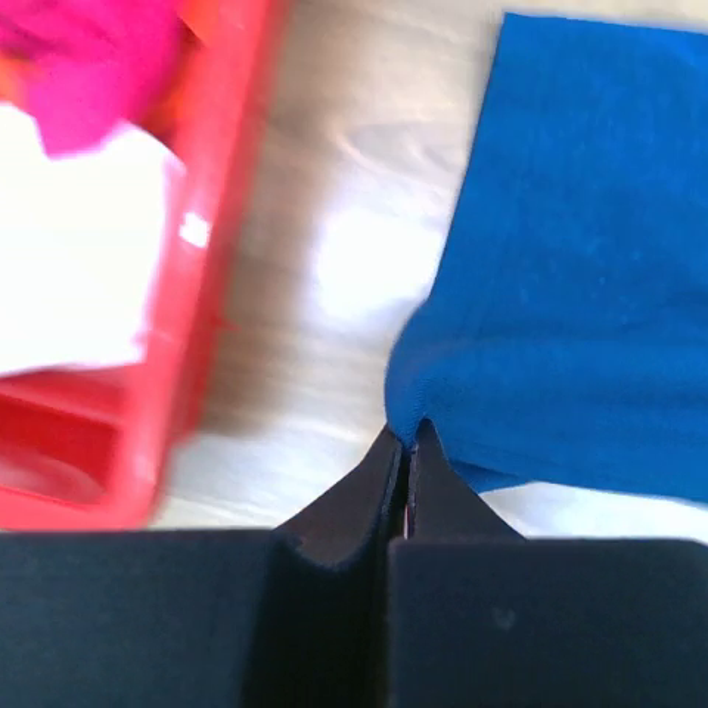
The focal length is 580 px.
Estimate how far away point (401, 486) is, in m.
0.104
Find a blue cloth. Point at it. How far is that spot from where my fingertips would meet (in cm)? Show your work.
Where the fingertips would meet: at (409, 434), depth ≈ 14.9 cm
Blue cloth: at (661, 313), depth ≈ 25.8 cm
Ahead = object depth − fingertip depth = 25.8 − 14.9 = 10.9 cm
Right of the fingertips ≈ 10.8 cm
Down from the fingertips ≈ -4.0 cm
Distance = √(ahead² + right² + down²) = √(10.9² + 10.8² + (-4.0)²) = 15.9 cm
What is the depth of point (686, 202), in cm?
25.4
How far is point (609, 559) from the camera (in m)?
0.032
